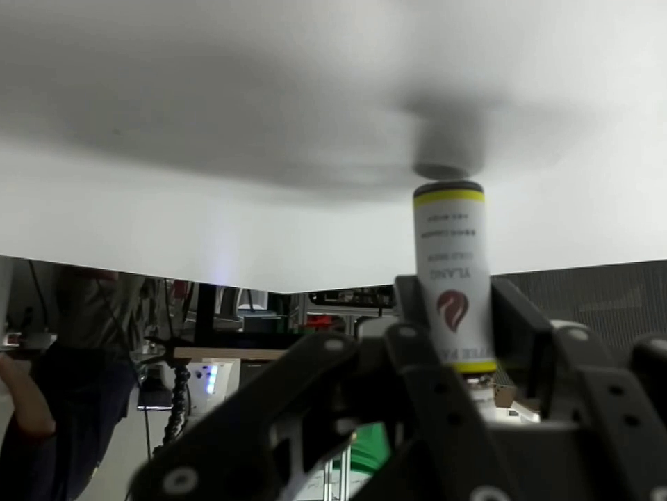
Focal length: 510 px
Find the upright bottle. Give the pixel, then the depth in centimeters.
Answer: (451, 250), 15.4 centimetres
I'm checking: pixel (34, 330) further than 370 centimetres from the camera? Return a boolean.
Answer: false
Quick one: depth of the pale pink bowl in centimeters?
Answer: pale pink bowl not visible
